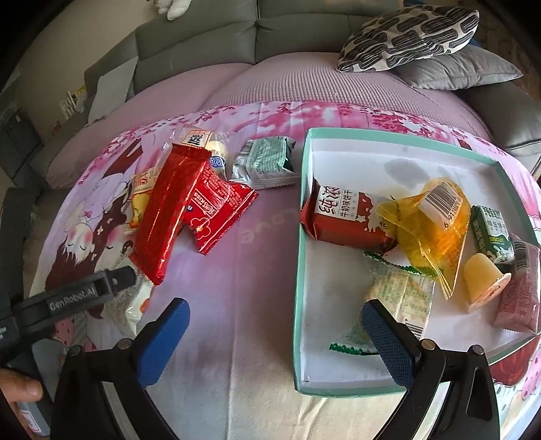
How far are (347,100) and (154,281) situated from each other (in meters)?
0.386

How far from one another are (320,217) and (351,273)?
47 millimetres

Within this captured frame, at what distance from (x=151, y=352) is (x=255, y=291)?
0.311 feet

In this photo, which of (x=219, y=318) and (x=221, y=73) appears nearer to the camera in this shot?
(x=219, y=318)

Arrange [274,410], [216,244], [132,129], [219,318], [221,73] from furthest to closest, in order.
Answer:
[221,73], [132,129], [216,244], [219,318], [274,410]

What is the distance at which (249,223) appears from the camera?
18.2 centimetres

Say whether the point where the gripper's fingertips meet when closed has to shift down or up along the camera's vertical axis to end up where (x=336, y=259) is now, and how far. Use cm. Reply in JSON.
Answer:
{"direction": "up", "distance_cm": 2.1}

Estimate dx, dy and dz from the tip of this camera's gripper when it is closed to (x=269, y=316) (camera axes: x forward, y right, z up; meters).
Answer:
(0.011, -0.004, -0.019)

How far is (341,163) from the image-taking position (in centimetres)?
19.8

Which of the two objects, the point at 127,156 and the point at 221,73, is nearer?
the point at 127,156

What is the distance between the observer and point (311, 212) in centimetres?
14.7

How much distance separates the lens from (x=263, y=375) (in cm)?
11.9

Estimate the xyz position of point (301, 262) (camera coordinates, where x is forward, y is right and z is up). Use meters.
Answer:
(0.131, 0.017, -0.015)

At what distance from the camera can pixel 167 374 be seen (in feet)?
0.407

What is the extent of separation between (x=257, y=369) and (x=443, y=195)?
6.52 inches

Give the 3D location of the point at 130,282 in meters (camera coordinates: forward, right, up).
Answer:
(0.144, -0.123, -0.038)

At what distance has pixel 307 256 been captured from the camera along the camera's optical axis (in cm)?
15.4

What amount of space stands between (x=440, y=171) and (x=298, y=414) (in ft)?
0.911

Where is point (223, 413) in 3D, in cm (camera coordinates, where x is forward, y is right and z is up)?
(10.5, -3.6, -12.4)

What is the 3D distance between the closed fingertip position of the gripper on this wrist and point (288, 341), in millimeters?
34

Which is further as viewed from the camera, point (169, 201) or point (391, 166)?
point (391, 166)

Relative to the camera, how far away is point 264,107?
0.298 m

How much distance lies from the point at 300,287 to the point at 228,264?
2.71 inches

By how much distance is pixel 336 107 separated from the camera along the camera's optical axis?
263 mm

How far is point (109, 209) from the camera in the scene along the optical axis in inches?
8.98

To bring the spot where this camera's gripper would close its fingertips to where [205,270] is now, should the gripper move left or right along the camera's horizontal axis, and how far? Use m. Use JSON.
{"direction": "left", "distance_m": 0.059}

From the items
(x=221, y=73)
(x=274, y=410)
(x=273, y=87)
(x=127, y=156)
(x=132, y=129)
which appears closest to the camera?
(x=274, y=410)
